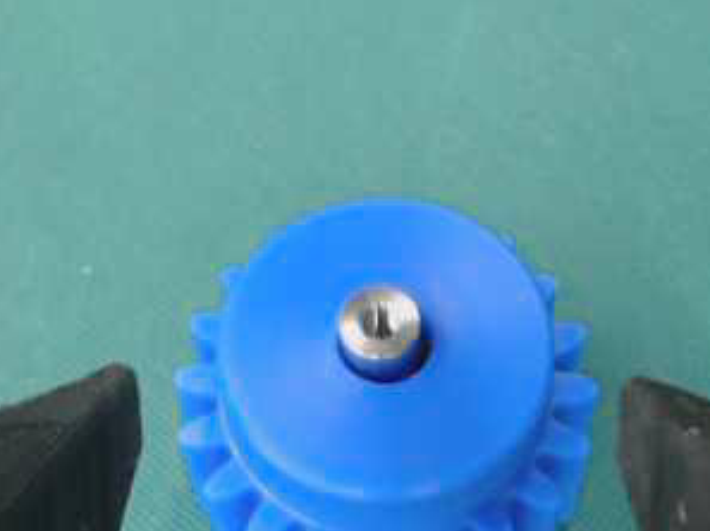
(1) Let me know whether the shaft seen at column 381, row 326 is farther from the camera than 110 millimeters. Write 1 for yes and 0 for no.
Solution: 1
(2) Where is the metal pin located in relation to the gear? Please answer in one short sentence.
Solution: The metal pin is in the hole at the centre of the gear.
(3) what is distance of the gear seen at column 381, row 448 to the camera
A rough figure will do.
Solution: 216 millimeters
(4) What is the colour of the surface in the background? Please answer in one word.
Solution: Green
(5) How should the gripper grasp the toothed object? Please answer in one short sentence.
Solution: It should close its jaws gently on opposite sides of the object, taking care not to damage the teeth.
